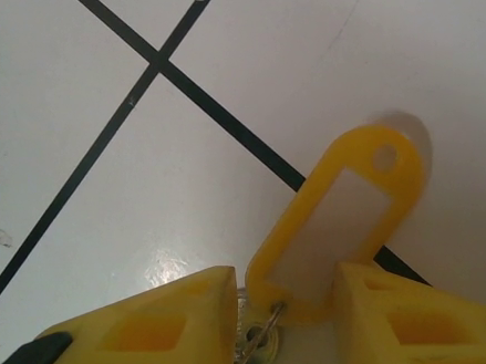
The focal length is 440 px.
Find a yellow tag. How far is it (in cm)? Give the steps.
Position in the image: (368, 179)
Endpoints: (284, 301), (400, 134)
Span in the image = sqrt((400 - 284)**2 + (301 - 134)**2) = 203 px
Physical span ~ 4.6 cm
Distance from the camera = focal length * physical span / span in the image = 440 * 4.6 / 203 = 10.0 cm
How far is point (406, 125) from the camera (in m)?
0.095
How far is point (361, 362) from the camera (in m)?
0.068
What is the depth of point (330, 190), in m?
0.098
